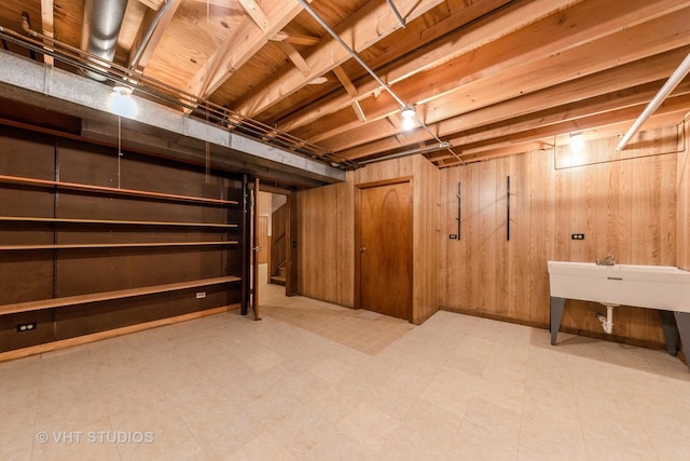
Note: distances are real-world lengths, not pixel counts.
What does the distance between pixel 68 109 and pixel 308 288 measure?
3.94 metres

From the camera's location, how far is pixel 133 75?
1911 mm

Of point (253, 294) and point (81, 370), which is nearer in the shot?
point (81, 370)

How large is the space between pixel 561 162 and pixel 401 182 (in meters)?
2.07

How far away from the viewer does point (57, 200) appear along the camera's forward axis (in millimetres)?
2750

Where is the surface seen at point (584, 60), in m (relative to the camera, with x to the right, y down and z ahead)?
(1.71, -1.21, 1.78)

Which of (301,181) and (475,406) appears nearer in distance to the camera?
(475,406)

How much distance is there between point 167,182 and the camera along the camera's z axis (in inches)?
137

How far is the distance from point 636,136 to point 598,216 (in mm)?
961

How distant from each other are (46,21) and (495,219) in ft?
15.7

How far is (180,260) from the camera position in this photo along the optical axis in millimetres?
3619

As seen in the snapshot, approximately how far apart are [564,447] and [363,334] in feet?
6.58

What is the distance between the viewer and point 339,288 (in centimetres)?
446

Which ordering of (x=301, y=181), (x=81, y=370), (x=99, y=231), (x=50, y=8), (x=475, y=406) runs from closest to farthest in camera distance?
(x=50, y=8), (x=475, y=406), (x=81, y=370), (x=99, y=231), (x=301, y=181)

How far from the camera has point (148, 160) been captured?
10.8ft

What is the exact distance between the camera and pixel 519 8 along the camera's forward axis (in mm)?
1428

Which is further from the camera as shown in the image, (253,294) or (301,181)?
(301,181)

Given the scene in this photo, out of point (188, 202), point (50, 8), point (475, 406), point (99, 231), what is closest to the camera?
point (50, 8)

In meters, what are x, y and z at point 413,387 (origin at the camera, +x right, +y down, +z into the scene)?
(0.57, 1.31, 2.09)

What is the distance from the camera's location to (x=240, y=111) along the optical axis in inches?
104

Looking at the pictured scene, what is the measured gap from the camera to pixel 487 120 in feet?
8.30

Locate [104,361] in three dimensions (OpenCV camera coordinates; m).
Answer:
(-2.36, 1.28, 2.45)

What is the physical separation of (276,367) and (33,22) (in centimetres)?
319
